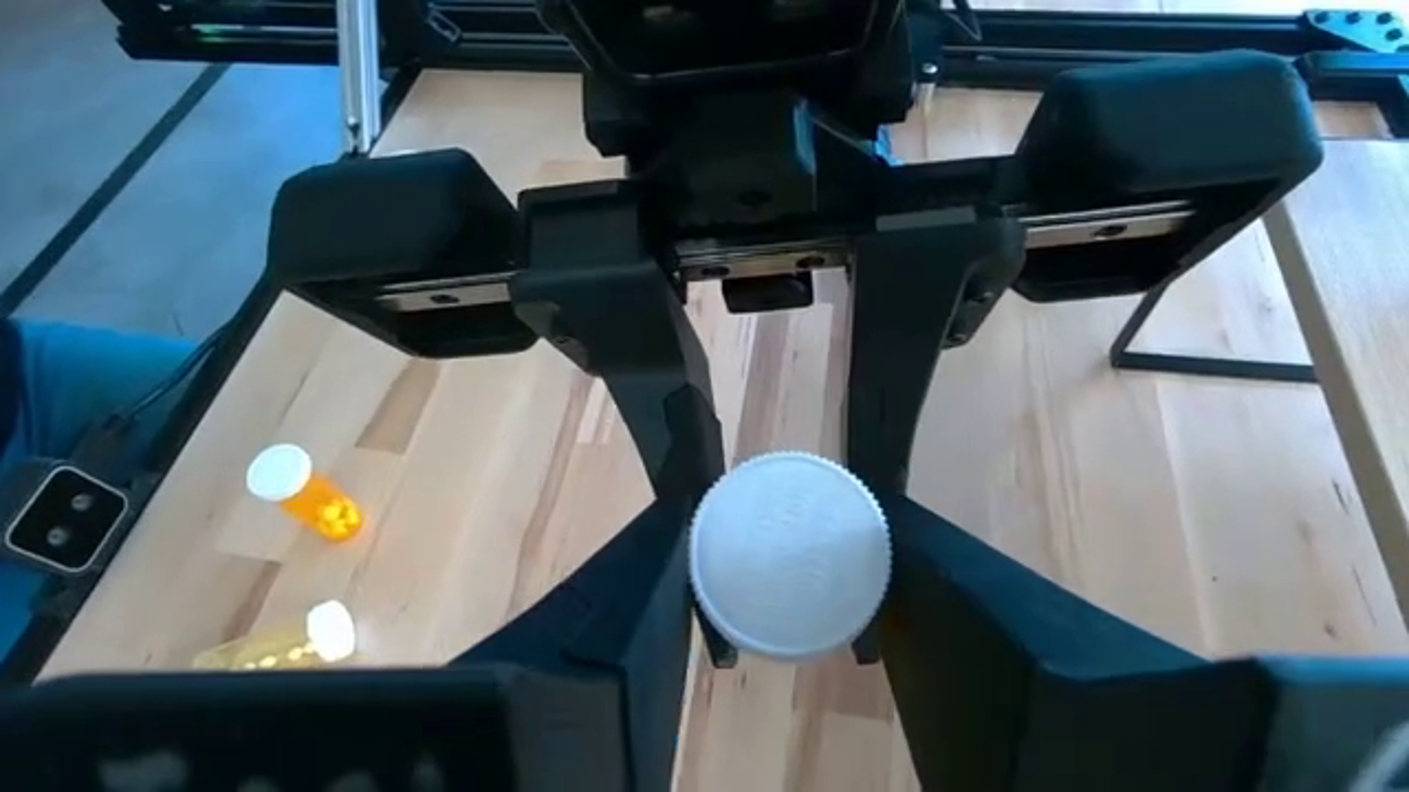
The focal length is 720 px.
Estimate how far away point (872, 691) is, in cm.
31.4
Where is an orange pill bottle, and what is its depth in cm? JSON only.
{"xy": [280, 480], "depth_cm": 31.7}
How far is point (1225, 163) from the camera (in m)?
0.12
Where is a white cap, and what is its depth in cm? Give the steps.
Pixel: (789, 535)
Opposite edges: (790, 454), (790, 658)
Span in the image = 658 − 454 = 204 px
Real span ≈ 2.5 cm
Distance = focal length × real span ÷ span in the image = 720 × 2.5 ÷ 204 = 8.8 cm
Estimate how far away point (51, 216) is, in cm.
152.8
